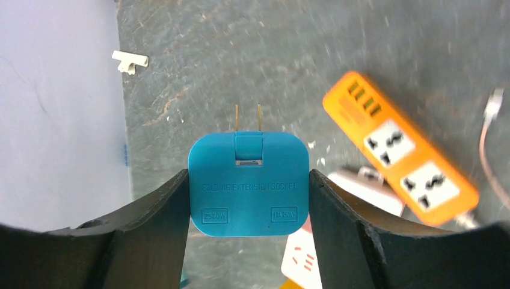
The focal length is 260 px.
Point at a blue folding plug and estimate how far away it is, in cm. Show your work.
Location: (248, 165)
Edges: (248, 131), (248, 236)
Span in pixels = 236 - 131 = 105 px
Real span ~ 5.5 cm
Distance = focal length * real span / span in pixels = 260 * 5.5 / 105 = 13.6 cm
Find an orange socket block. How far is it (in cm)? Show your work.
Location: (429, 183)
Edges: (335, 85), (458, 214)
Span in pixels = sqrt((458 - 335)**2 + (214 - 85)**2) = 178 px
Real span ~ 15.8 cm
Distance = focal length * real span / span in pixels = 260 * 15.8 / 178 = 23.1 cm
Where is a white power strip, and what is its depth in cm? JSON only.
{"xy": [364, 185], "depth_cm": 27.0}
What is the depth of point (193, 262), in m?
0.525
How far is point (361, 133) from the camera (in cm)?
25.9
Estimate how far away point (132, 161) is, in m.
0.640
